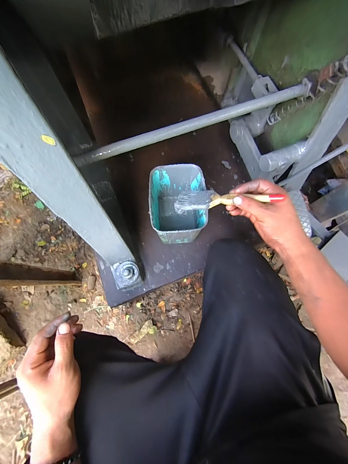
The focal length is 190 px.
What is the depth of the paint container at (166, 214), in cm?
47.5
